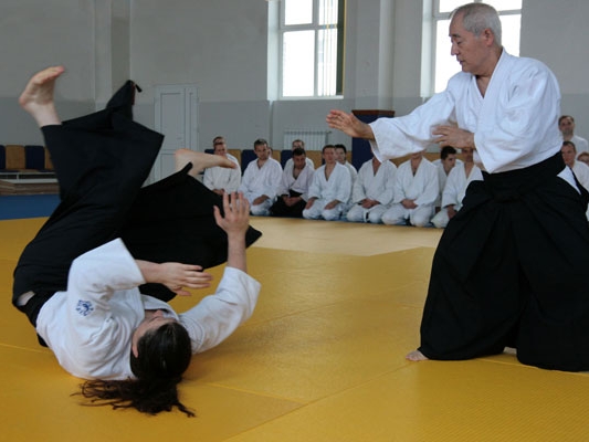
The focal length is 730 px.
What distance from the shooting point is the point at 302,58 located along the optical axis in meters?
14.7

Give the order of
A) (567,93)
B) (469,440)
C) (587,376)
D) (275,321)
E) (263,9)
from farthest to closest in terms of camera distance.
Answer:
(263,9) → (567,93) → (275,321) → (587,376) → (469,440)

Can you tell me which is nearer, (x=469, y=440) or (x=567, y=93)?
(x=469, y=440)

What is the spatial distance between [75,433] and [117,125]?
1388 mm

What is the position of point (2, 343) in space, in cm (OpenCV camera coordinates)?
(-132, 55, 332)

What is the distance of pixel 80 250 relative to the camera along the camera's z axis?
294cm

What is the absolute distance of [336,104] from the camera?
14045mm

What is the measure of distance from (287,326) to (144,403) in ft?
4.44

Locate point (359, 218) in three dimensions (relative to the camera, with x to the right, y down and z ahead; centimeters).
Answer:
(95, -4, 1064)

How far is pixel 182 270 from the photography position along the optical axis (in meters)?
2.33

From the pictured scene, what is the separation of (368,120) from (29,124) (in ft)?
24.7

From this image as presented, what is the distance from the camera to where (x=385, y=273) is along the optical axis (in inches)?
219

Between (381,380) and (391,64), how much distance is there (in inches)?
445

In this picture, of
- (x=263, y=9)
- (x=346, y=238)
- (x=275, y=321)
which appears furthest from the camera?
(x=263, y=9)

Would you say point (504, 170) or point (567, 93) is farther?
point (567, 93)

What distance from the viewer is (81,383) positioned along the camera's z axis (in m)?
2.75

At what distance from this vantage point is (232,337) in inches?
138

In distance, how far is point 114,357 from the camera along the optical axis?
2.63 m

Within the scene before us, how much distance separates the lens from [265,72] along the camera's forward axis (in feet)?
48.7

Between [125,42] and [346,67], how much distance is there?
599 centimetres

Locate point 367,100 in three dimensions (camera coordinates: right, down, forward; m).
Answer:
(1.33, -2.21, 13.32)

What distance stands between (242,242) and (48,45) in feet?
46.8

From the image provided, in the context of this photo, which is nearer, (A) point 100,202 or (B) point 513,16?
(A) point 100,202
